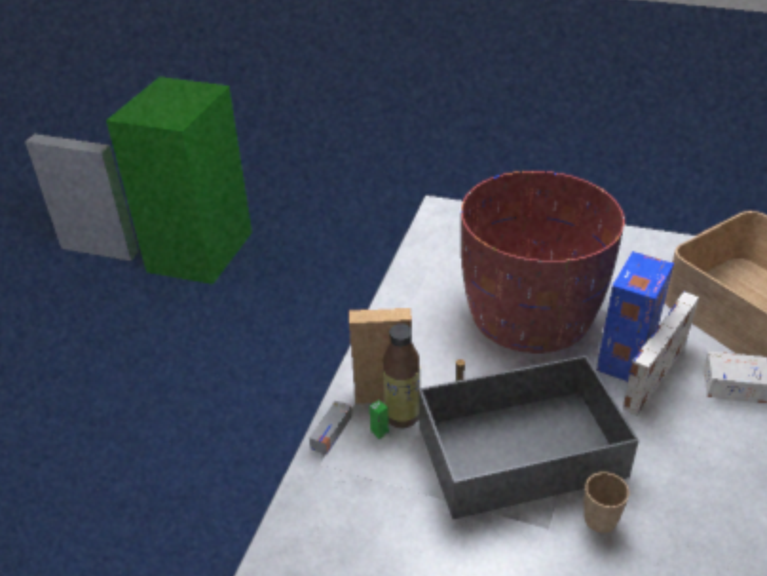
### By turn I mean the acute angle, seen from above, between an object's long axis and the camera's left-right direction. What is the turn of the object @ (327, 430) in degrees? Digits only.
65

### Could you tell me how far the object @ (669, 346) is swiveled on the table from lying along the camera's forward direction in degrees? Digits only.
39

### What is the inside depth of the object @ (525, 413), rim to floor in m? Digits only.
0.072

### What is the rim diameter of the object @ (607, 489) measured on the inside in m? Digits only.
0.049

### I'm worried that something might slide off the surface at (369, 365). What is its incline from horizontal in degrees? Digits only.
90

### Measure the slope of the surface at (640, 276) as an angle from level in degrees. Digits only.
0

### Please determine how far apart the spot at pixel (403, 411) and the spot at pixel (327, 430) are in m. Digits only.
0.107

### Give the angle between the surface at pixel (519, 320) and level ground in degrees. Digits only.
82

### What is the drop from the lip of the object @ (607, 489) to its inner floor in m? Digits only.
0.056

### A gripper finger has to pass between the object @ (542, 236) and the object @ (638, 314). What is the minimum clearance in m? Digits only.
0.019

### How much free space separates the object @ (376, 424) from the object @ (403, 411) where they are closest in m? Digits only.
0.012

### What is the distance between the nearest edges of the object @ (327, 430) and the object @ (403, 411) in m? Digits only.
0.047

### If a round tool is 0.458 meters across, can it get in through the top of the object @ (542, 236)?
no

